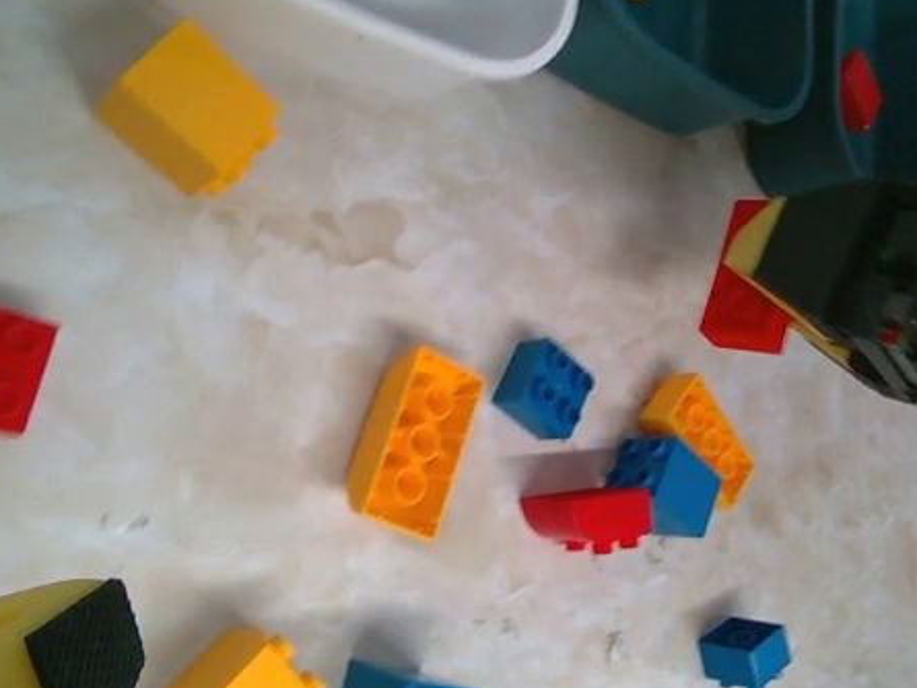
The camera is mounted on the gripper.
if the gripper shifts left, is it moving away from the white tub at pixel (x=396, y=5)?
[A] Yes
[B] No
B
Horizontally in the photo, is the path from the small blue brick at pixel (x=660, y=466) to the white tub at pixel (x=396, y=5) to the right or to the left?
[A] right
[B] left
B
If someone slid the small blue brick at pixel (x=660, y=466) over to the white tub at pixel (x=396, y=5), would it travel up or down in the frame?
[A] up
[B] down
A
